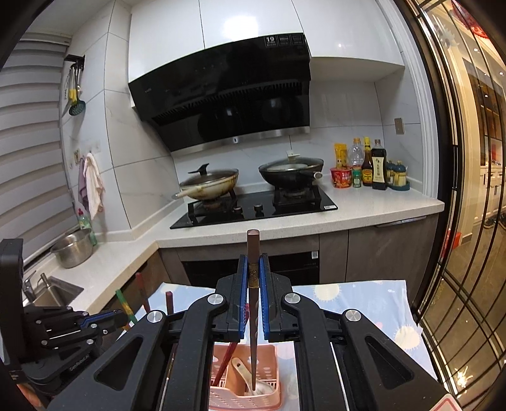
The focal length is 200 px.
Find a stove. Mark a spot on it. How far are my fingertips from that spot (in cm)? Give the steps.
Where the fingertips would meet: at (255, 266), depth: about 12.9 cm
Stove: at (231, 213), depth: about 91.5 cm
Forward = object depth - fingertip depth = 91.5 - 12.9 = 78.6 cm
Right of the fingertips: about -10.9 cm
Down from the fingertips: about -3.3 cm
Straight-line distance = sqrt(forward^2 + right^2 + down^2) = sqrt(78.6^2 + (-10.9)^2 + (-3.3)^2) = 79.4 cm
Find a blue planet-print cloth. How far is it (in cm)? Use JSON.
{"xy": [382, 301], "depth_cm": 34.6}
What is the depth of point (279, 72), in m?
0.696
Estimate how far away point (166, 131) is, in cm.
102.4
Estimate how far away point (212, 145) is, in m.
1.139
